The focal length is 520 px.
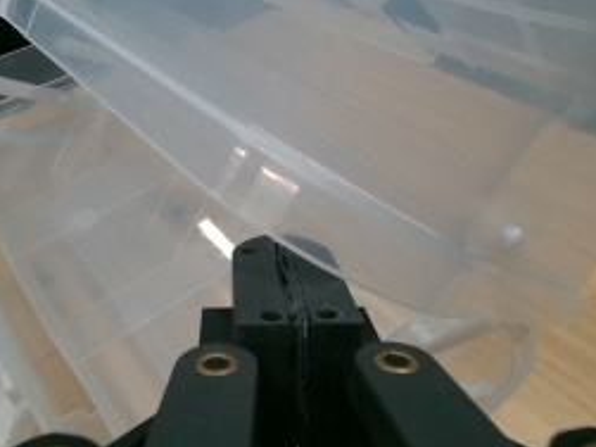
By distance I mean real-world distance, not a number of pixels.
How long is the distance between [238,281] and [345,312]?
0.066 feet

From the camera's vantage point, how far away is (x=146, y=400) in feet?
0.89

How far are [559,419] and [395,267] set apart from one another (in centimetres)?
25.9

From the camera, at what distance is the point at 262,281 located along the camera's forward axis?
9.2cm

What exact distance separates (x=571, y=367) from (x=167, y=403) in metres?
0.33

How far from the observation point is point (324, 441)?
81mm

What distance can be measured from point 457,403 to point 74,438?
0.04 metres

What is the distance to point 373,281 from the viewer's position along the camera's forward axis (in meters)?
0.10

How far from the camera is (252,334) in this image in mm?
78

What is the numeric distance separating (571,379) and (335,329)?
295 millimetres

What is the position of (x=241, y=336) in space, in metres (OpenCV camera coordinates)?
(-0.009, 0.017, 0.078)

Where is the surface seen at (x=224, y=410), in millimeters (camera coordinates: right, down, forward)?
(-9, 22, 60)

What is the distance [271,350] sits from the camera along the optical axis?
0.08 m

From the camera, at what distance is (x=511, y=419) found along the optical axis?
301 mm

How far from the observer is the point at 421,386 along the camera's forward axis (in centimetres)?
6.7

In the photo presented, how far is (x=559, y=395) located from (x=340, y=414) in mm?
281

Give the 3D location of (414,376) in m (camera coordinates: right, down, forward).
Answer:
(0.015, 0.020, 0.069)

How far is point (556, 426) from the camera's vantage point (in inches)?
11.75
